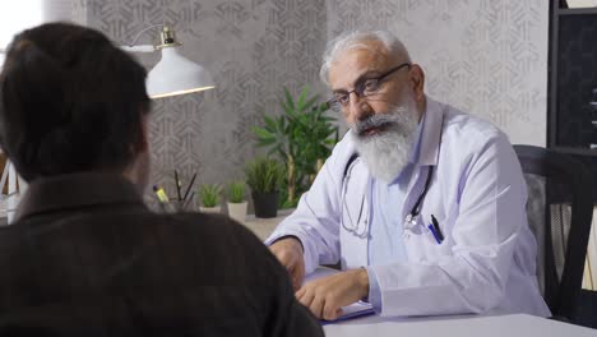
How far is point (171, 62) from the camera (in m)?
2.174
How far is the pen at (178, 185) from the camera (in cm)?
290.8
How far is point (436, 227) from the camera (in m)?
1.746
